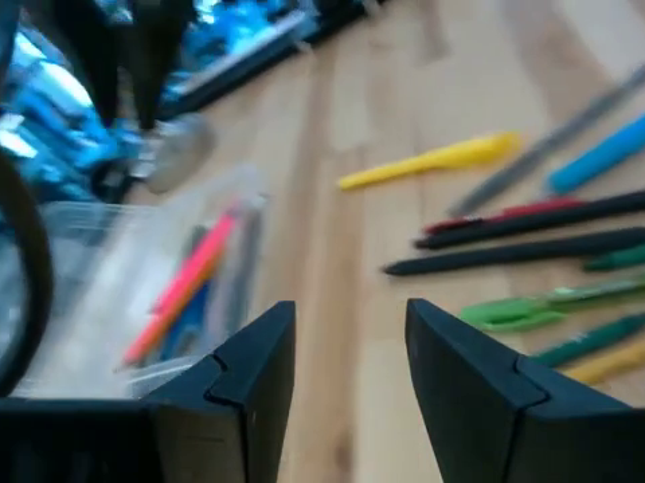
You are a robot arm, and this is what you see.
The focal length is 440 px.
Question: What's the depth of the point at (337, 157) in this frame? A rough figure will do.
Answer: Approx. 40 centimetres

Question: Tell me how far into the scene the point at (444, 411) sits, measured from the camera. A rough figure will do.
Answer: Approx. 8 centimetres

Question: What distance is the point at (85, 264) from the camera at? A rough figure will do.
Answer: Approx. 57 centimetres

